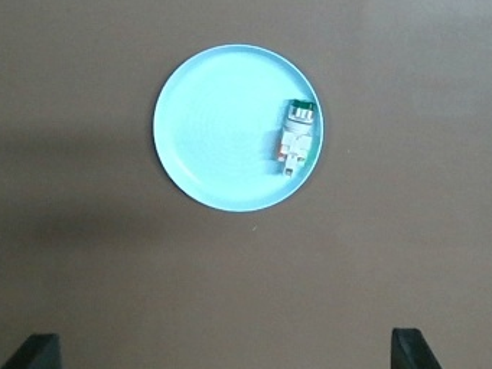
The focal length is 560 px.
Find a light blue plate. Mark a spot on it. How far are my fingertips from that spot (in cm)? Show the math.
Where the fingertips would meet: at (229, 343), depth ~ 16.4 cm
Light blue plate: at (222, 104), depth ~ 61.9 cm
Ahead = object depth - fingertip depth = 61.9 - 16.4 = 45.5 cm
Right of the fingertips ~ -3.6 cm
Down from the fingertips ~ -9.4 cm
Straight-line distance = sqrt(ahead**2 + right**2 + down**2) = sqrt(45.5**2 + (-3.6)**2 + (-9.4)**2) = 46.6 cm
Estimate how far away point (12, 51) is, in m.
0.619
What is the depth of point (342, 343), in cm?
67.0
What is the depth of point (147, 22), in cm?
60.9
